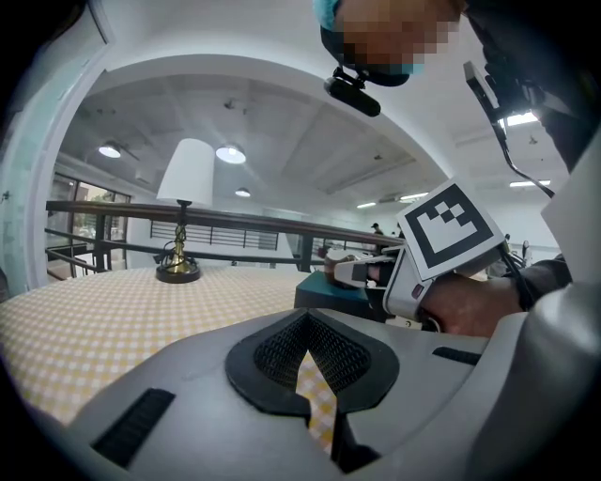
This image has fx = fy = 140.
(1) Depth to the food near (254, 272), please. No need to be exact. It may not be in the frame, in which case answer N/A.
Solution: N/A
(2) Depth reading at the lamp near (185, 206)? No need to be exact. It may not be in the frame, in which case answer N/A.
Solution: 0.3m
